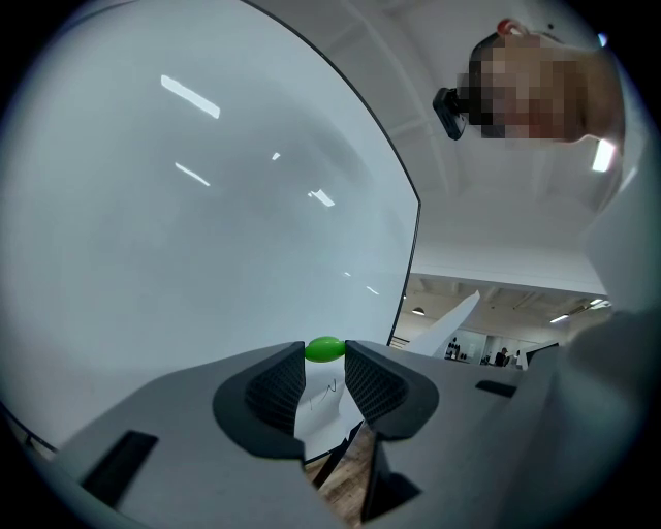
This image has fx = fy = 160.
the surface at <224, 241> distance to camera: 133 mm
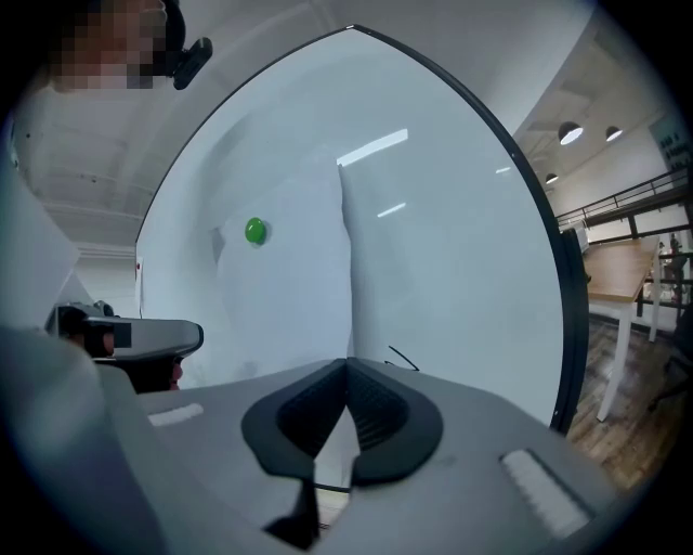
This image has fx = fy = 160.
the magnet at <256, 230> distance to camera: 167 mm
